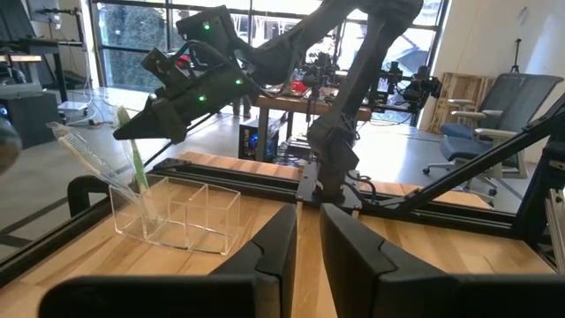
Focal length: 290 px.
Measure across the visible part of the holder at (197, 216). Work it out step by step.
Actual size ~ 20.5 cm
Edge pixels: (111, 200), (243, 226)
Size in pixels = sqrt((243 - 111)**2 + (226 - 200)**2) = 135 px
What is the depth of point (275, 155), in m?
2.601
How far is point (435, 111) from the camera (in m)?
4.110
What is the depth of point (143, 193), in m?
0.402
